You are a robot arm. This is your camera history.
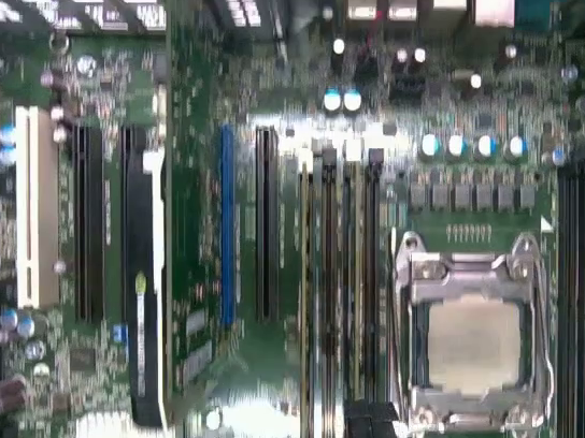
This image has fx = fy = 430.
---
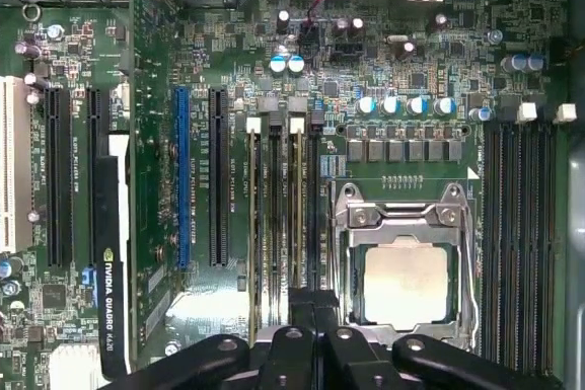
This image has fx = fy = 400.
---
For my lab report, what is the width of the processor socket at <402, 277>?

~4.4 cm

